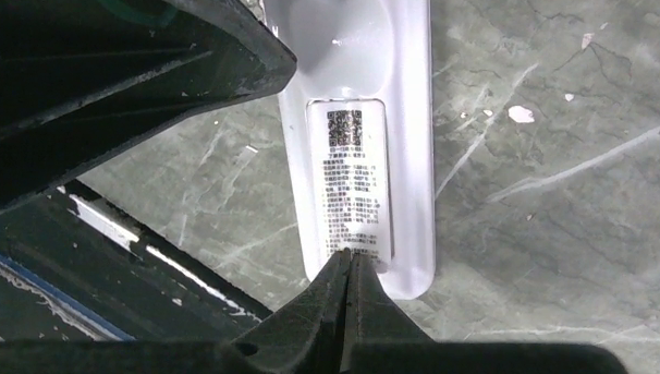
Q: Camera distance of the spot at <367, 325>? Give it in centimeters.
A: Close to 8.5 centimeters.
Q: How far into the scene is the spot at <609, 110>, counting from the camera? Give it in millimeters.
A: I'd estimate 142 millimeters.
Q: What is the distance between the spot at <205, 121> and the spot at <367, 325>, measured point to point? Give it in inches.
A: It comes to 4.8 inches.
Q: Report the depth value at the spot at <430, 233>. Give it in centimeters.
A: I'd say 16.0 centimeters.
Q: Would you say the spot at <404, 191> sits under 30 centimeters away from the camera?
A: Yep.
